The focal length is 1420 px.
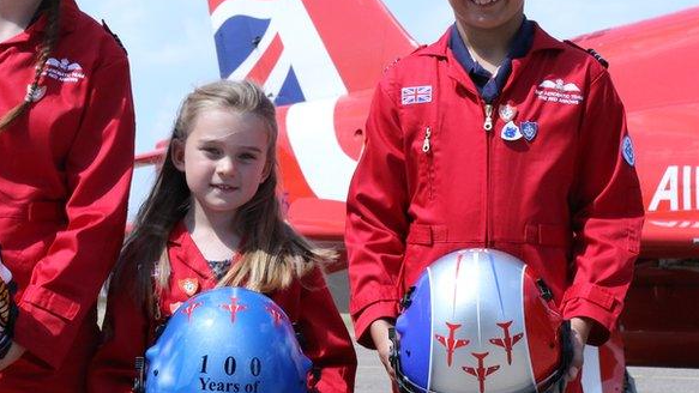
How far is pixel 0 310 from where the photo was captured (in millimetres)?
3070

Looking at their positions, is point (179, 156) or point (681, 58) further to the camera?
point (681, 58)

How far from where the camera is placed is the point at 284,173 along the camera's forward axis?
400 inches

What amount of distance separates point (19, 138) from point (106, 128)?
0.20 m

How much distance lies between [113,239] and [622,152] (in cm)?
122

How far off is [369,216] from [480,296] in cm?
51

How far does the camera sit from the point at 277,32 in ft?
39.3

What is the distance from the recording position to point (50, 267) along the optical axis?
318 cm

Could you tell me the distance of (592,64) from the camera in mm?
3463

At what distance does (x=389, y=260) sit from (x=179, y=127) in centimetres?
68

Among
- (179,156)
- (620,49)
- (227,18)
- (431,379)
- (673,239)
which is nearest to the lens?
(431,379)

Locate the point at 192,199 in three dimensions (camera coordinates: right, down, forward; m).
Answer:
(-0.40, 0.01, 3.66)

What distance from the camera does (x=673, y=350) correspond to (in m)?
8.41

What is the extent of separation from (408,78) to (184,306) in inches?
31.3

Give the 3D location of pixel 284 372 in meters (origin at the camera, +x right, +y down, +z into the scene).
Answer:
(-0.14, 0.38, 3.10)

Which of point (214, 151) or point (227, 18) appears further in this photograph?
point (227, 18)

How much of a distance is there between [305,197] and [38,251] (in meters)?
6.68

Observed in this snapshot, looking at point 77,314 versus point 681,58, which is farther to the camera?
point 681,58

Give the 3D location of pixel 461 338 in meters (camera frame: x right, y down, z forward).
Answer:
(0.24, 0.30, 3.03)

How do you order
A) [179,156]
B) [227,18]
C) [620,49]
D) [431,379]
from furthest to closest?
[227,18]
[620,49]
[179,156]
[431,379]

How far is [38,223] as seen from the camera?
3302 mm

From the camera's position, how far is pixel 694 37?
8412 millimetres

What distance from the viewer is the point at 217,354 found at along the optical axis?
120 inches
